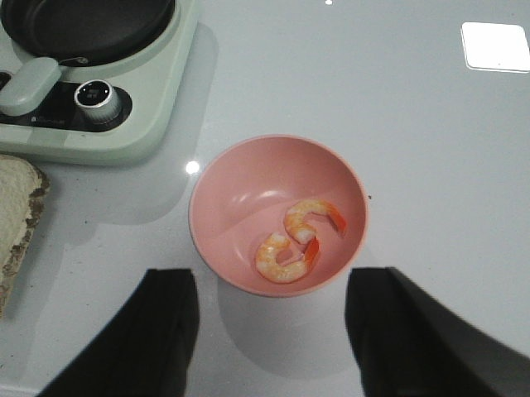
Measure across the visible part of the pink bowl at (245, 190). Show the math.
Actual size ≈ 13.2 cm
Edges: (189, 215), (367, 215)
Size in the image = 367 − 189 = 178 px
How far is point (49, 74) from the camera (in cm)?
32.9
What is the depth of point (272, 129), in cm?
41.5
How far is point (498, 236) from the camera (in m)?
0.353
